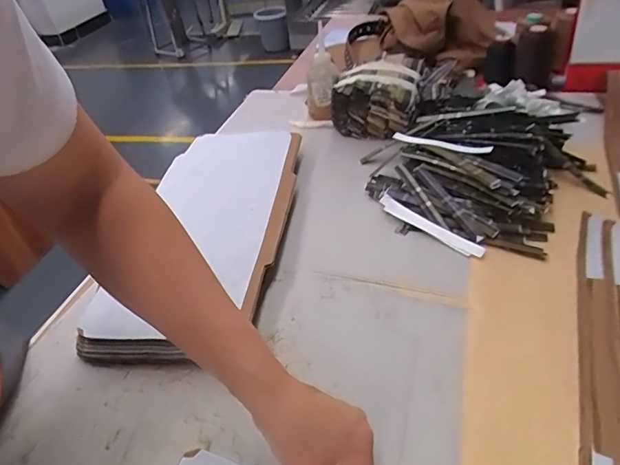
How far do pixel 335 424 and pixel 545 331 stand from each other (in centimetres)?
26.3

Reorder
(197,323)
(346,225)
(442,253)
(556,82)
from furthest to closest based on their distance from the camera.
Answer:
(556,82)
(346,225)
(442,253)
(197,323)

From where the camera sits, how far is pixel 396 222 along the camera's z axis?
624mm

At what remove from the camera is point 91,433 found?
43.1cm

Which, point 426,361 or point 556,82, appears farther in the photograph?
point 556,82

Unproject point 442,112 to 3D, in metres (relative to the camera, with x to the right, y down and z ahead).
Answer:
(0.211, -0.192, 0.757)

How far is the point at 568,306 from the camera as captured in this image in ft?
1.633

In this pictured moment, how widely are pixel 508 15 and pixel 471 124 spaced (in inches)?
24.67

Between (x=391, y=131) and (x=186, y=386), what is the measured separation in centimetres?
51.1

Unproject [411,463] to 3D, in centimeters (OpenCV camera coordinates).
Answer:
(8.3, 19.0, 39.0)

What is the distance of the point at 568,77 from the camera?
0.881 meters

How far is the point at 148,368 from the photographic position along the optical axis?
47.9 centimetres

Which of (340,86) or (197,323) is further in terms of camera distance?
(340,86)

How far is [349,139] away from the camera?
807 millimetres

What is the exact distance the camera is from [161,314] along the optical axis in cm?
35.6

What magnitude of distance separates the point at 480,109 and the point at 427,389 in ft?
1.548

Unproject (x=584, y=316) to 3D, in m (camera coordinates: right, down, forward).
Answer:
(0.283, 0.086, 0.489)

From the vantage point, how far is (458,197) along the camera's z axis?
621 mm

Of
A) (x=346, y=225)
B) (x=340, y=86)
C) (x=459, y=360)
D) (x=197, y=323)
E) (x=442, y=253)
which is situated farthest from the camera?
(x=340, y=86)

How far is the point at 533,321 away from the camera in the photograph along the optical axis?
19.29 inches

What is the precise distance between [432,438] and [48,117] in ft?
1.238

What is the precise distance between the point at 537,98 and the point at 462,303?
47.9 cm

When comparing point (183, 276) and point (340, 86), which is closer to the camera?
point (183, 276)
